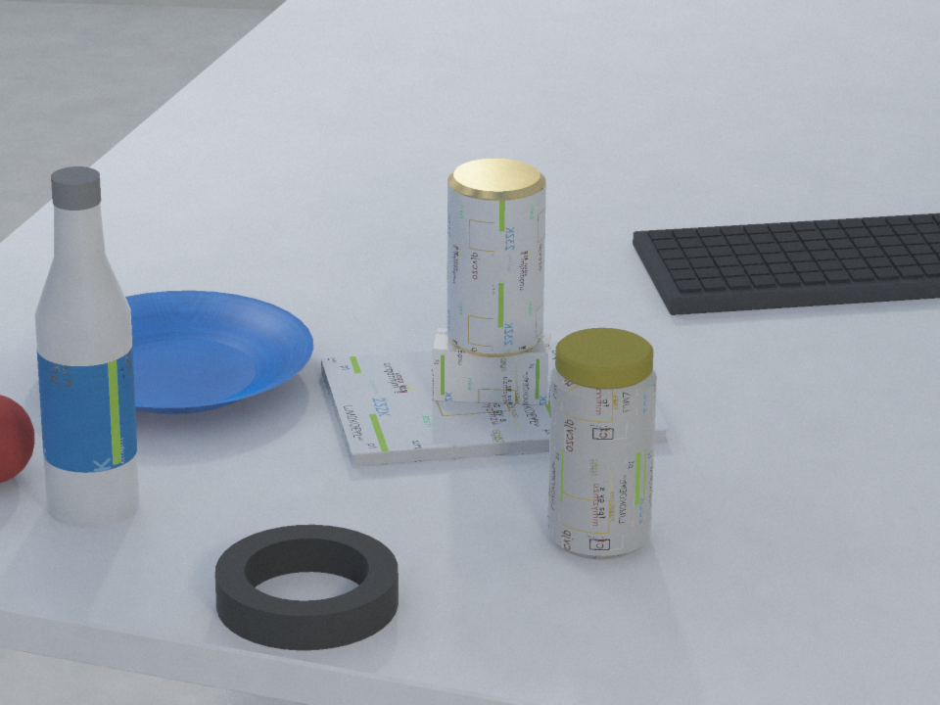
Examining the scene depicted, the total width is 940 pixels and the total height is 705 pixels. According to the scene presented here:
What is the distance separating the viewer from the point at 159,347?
7.012 ft

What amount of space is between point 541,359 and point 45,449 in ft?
1.15

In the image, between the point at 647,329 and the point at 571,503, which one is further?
the point at 647,329

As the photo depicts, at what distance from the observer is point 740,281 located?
7.271 ft

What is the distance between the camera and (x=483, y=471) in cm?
197.8

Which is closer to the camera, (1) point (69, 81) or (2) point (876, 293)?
(2) point (876, 293)

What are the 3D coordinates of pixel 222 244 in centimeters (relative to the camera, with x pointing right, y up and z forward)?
(-19.2, 8.4, 231.4)

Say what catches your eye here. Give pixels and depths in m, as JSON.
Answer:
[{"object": "jar", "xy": [601, 443], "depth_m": 1.830}, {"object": "bottle", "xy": [85, 366], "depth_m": 1.855}]

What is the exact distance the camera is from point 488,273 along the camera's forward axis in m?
1.99

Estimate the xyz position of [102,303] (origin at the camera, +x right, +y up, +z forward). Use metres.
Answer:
(-0.228, 0.031, 1.848)

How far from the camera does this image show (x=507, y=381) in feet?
6.68

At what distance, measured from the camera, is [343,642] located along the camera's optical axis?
1.77m

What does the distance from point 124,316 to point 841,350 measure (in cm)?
56.4

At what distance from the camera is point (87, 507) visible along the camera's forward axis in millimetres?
1898

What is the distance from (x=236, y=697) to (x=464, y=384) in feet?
3.46

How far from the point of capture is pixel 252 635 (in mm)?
1778

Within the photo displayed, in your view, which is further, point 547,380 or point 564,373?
point 547,380

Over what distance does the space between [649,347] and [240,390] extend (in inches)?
14.23
